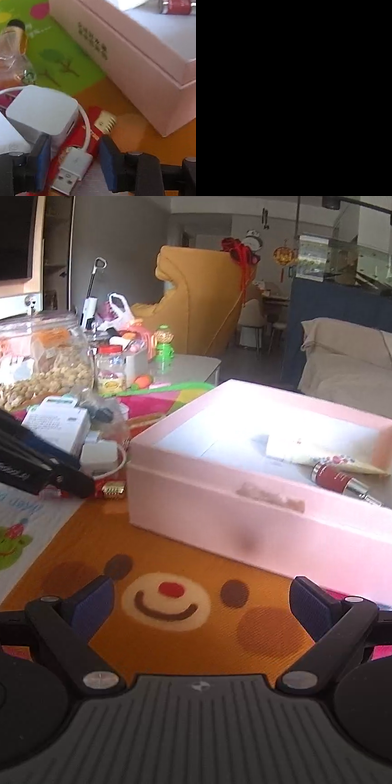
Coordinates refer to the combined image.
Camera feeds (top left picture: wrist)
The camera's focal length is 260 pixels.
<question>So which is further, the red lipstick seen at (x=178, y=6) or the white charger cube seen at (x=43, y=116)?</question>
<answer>That would be the red lipstick.</answer>
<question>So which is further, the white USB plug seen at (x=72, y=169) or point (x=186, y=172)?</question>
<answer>That would be the white USB plug seen at (x=72, y=169).</answer>
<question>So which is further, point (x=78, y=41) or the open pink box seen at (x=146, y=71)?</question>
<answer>That would be point (x=78, y=41).</answer>
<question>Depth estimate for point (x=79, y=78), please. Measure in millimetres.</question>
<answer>I'd estimate 224 mm.</answer>
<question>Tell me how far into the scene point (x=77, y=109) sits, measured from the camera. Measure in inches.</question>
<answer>That's 7.0 in.</answer>
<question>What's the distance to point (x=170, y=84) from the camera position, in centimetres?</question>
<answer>15.6 cm, roughly.</answer>
